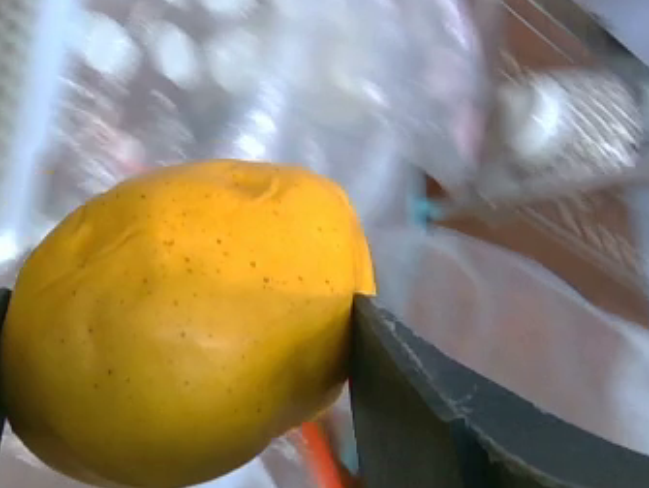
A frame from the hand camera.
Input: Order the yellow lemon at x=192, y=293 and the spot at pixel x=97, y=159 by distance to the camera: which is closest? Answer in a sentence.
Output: It's the yellow lemon at x=192, y=293.
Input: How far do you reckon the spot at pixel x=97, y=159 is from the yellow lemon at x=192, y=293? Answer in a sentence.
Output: I get 23.4 cm.
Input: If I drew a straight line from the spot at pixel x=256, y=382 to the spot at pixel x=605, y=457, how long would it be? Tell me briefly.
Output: Around 5.5 cm, point to point.
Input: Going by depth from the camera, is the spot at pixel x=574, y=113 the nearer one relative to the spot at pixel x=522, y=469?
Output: No.
